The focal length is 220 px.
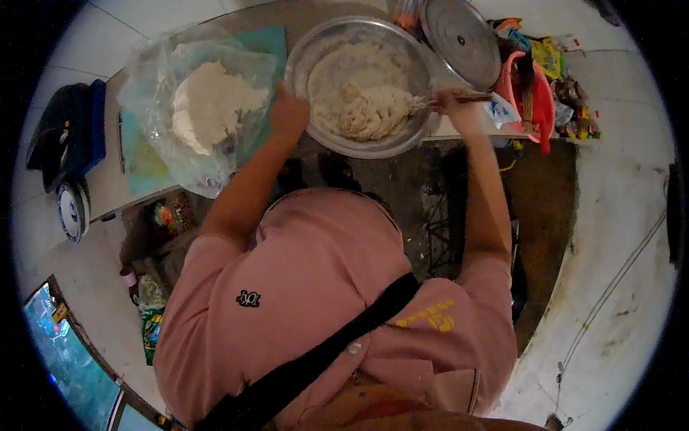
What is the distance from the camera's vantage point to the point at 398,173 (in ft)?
4.49

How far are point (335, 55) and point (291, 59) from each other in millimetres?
148

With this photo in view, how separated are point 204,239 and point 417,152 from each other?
4.357 ft

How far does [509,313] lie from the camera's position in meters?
0.21

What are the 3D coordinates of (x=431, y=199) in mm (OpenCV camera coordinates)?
(567, -105, 1410)

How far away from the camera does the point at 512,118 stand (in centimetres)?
49.2

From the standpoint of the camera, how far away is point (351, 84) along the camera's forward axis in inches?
18.26

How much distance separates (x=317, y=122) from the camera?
1.582 ft

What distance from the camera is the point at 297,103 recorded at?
1.269 ft

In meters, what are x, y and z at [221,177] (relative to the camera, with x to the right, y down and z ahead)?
(-0.291, -0.088, 0.454)

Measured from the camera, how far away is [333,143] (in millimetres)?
435

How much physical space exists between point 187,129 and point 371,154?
0.45 metres

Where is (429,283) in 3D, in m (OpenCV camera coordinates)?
(0.096, 0.080, 0.236)

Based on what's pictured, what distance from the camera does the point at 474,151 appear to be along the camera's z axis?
30.5 centimetres

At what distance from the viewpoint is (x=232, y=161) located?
44.6cm
